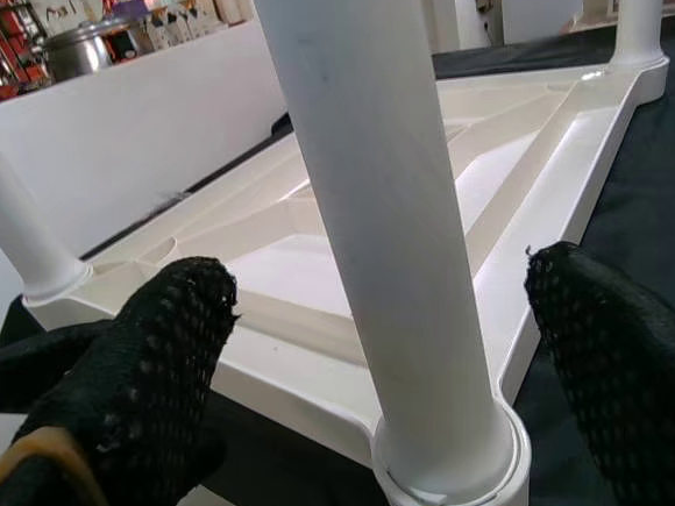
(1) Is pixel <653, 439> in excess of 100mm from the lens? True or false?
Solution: false
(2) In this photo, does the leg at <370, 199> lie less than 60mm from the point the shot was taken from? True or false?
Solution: false
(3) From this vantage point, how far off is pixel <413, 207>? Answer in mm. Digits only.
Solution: 102
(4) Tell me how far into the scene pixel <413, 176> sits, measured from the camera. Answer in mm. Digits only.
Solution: 99
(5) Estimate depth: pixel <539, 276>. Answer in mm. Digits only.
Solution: 95
